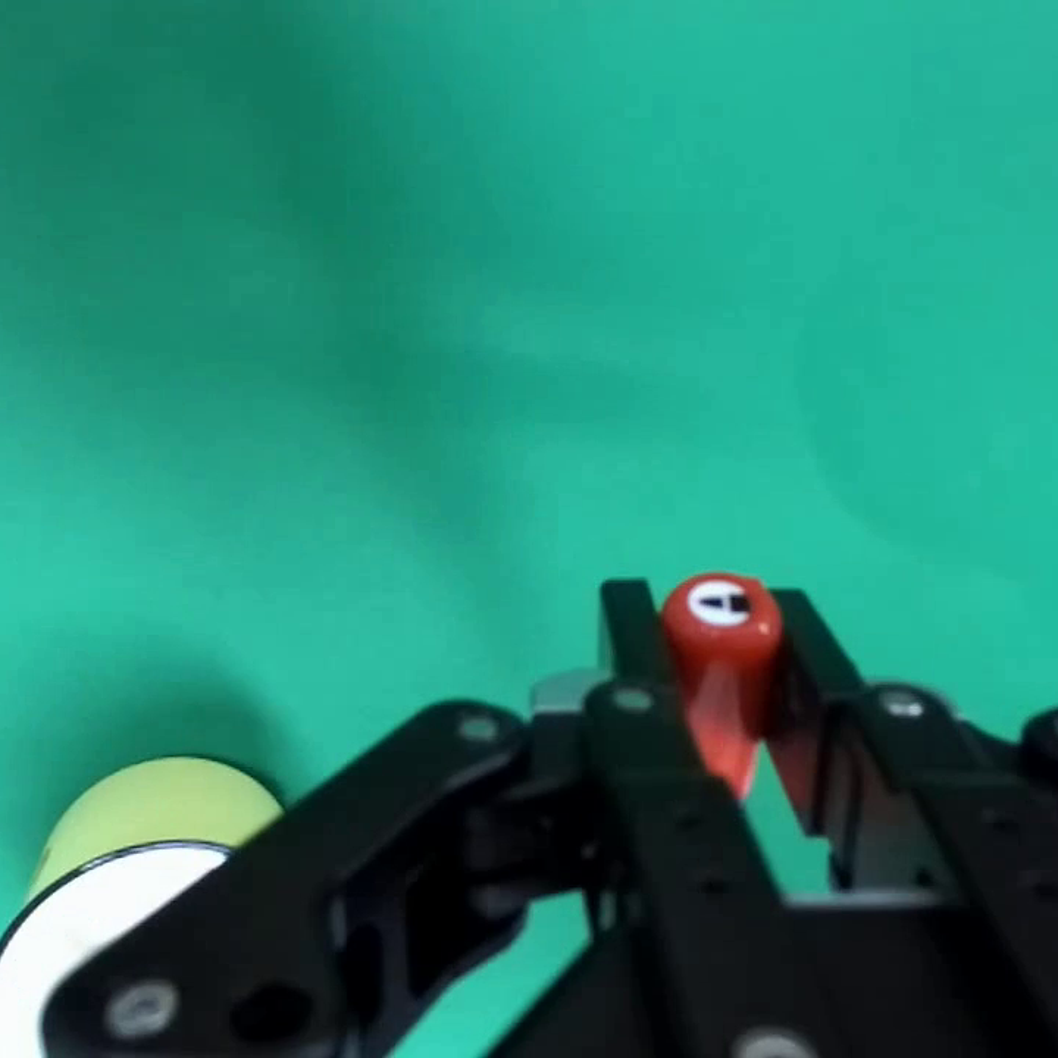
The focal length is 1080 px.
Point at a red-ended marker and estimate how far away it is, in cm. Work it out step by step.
Location: (723, 626)
Edges: (710, 573), (756, 761)
Size in pixels = √((756 − 710)² + (761 − 573)²) = 194 px
Actual size ≈ 2.9 cm
Depth = focal length × actual size / size in pixels = 1080 × 2.9 / 194 = 16.1 cm
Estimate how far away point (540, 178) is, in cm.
37.9
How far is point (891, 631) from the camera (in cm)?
45.0
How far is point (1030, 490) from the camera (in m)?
0.457
